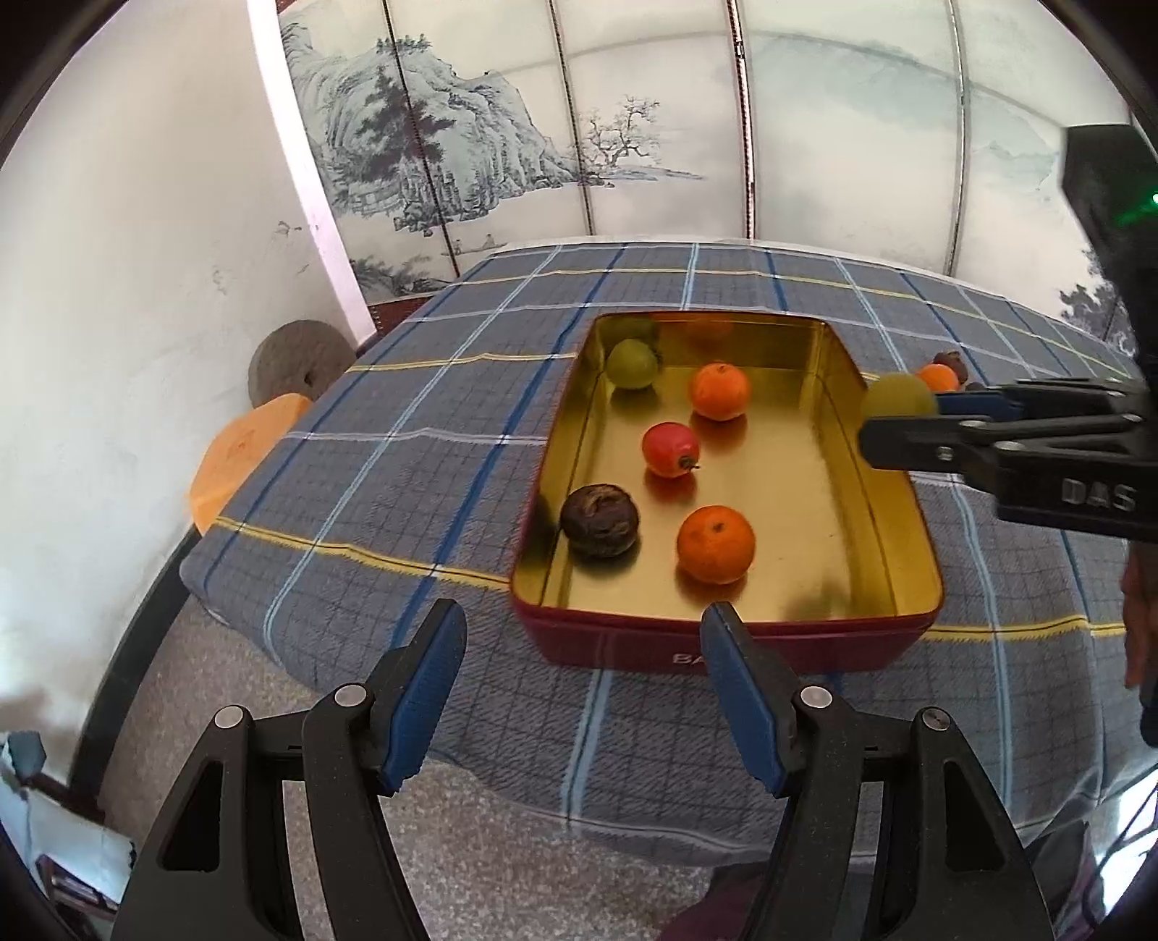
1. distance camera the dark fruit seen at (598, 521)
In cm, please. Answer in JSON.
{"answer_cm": 21.1}
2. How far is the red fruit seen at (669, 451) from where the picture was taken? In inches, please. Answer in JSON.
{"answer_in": 9.3}
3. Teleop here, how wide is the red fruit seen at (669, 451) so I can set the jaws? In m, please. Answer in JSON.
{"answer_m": 0.032}
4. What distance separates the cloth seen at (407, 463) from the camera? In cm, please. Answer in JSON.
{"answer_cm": 30.2}
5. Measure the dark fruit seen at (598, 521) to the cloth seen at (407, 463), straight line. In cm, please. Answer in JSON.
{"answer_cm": 16.4}
